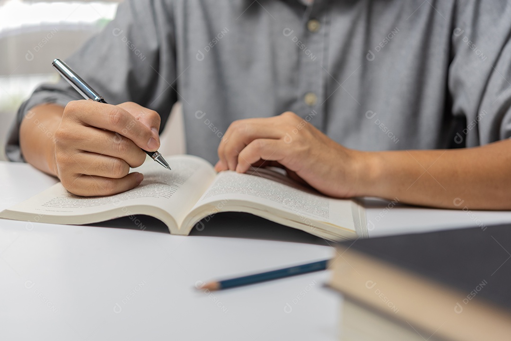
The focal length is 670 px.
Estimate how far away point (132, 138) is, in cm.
65.9
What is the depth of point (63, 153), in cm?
68.2
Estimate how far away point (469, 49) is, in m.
0.905
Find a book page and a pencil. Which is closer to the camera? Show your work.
Book page: pixel (278, 196), depth ≈ 65.9 cm
Pencil: pixel (267, 275), depth ≈ 53.9 cm
Depths: 53.9 < 65.9
Answer: pencil
